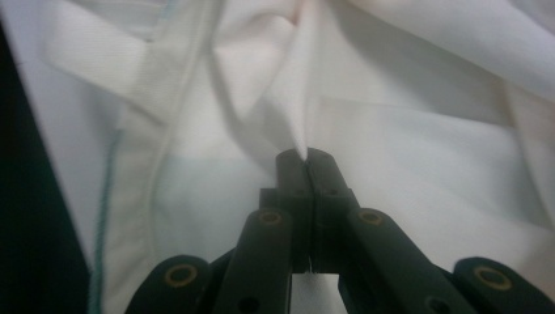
Operator: Give me the range from the camera to pixel (138, 32). Tell me briefly.
Robot: The image puts pixel (138, 32) at a depth of 0.160 m.
Operator: Give me the range from the camera to pixel (508, 84). Tell me briefly.
Robot: The image puts pixel (508, 84) at a depth of 0.159 m.
Operator: Give me the range from the camera to pixel (80, 132). Tell me briefly.
Robot: The image puts pixel (80, 132) at a depth of 0.175 m.
Operator: Give me the range from the camera to pixel (47, 160). Tell me briefly.
Robot: The image puts pixel (47, 160) at a depth of 0.171 m.
Operator: Give me the range from the camera to pixel (46, 73). Tell me briefly.
Robot: The image puts pixel (46, 73) at a depth of 0.185 m.
Operator: Give me the range from the camera to pixel (145, 190). Tell me briefly.
Robot: The image puts pixel (145, 190) at a depth of 0.136 m.
Operator: What is the direct line distance between pixel (145, 190) and pixel (80, 132)? Use a full sentence.
Robot: In the real scene, pixel (145, 190) and pixel (80, 132) are separated by 0.077 m, point to point.
Operator: What's the depth of pixel (534, 84) in this frame? Tell me briefly.
Robot: Pixel (534, 84) is at a depth of 0.144 m.
